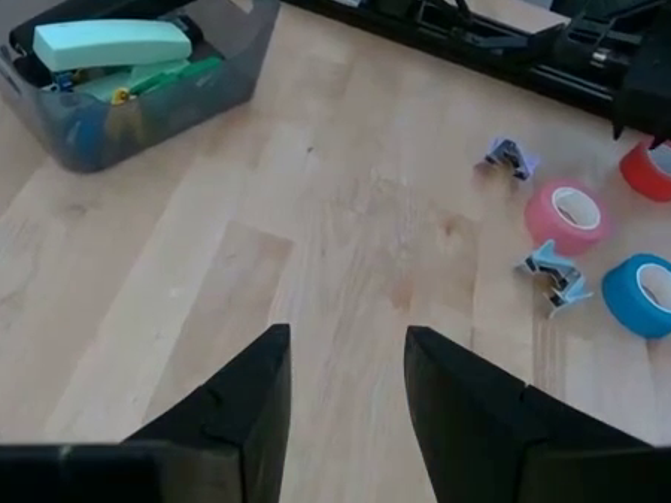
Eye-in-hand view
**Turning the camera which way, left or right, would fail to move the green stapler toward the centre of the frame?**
Right

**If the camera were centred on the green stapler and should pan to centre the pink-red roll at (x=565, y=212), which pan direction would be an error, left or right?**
Left

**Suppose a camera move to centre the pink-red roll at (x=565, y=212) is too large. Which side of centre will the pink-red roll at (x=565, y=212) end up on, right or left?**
Left

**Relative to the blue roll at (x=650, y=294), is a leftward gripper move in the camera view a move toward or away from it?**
Away from

